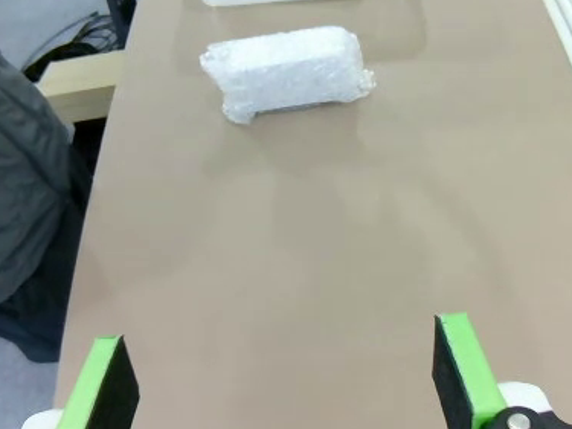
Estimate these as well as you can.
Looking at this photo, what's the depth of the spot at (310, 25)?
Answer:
Approx. 0.710 m.
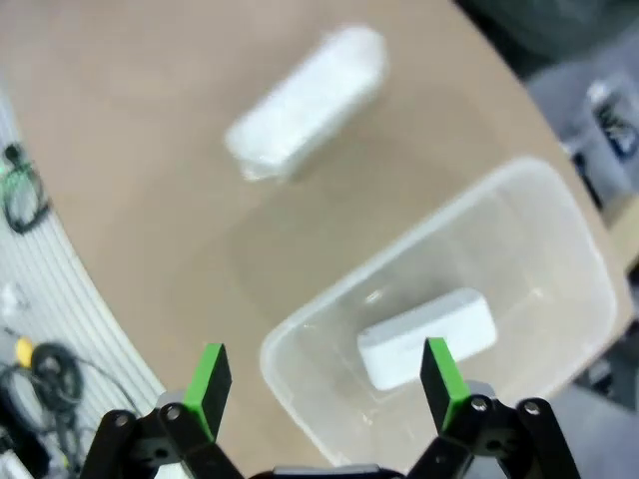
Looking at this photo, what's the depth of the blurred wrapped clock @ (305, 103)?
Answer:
Approx. 0.311 m.
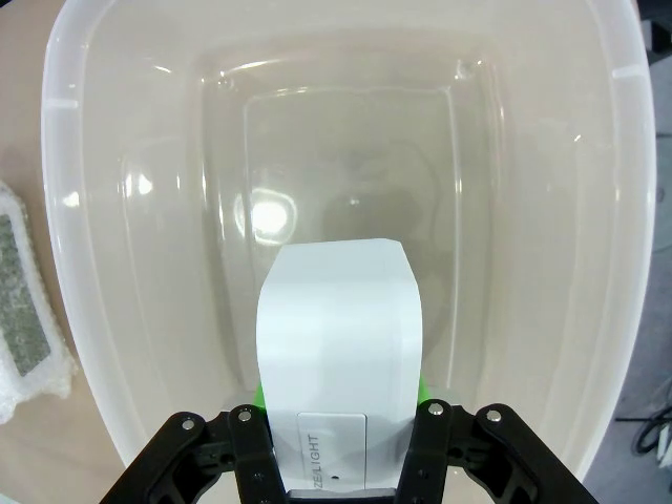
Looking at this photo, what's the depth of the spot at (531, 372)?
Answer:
Approx. 0.187 m.
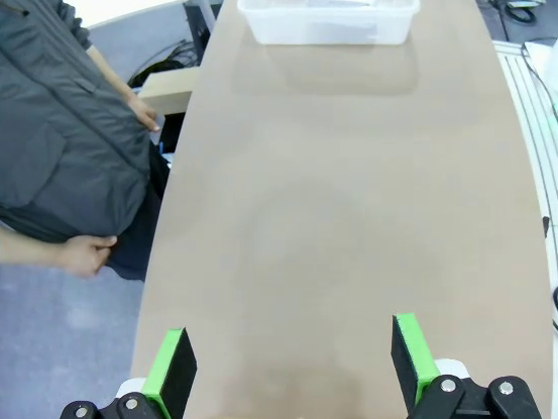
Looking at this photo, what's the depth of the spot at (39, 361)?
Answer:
Approx. 1.398 m.
